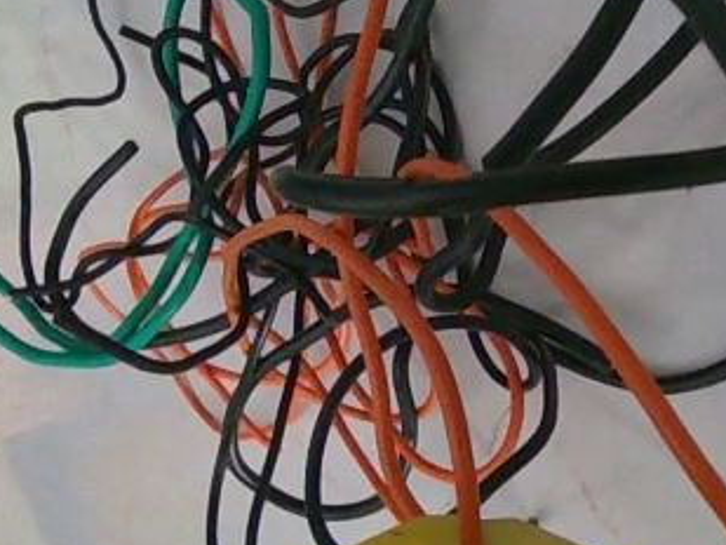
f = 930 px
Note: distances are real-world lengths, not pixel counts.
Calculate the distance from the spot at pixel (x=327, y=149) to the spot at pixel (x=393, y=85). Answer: approx 20 millimeters
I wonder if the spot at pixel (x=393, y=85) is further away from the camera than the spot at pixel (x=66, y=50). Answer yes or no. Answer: no
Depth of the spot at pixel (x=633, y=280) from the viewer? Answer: The depth is 126 millimeters.
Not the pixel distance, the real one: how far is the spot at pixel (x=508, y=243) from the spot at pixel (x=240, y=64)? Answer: I'd say 68 millimeters.
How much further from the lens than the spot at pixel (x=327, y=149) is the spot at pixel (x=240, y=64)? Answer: The spot at pixel (x=240, y=64) sits 24 millimeters further back.
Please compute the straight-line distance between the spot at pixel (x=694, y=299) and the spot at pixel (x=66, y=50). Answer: The distance is about 181 millimeters.
